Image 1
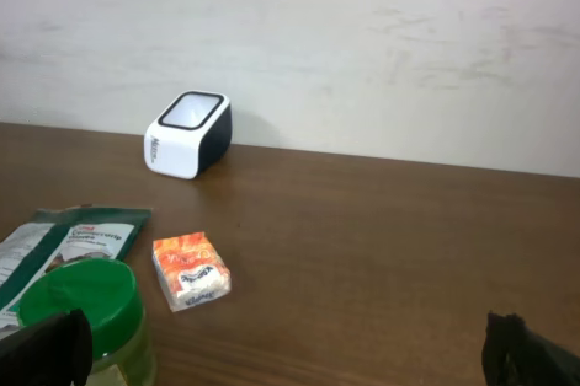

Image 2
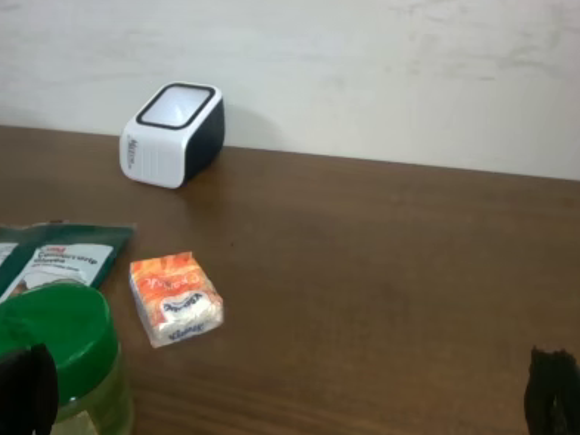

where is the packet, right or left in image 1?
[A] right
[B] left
[B] left
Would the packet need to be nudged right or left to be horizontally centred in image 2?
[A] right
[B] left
[A] right
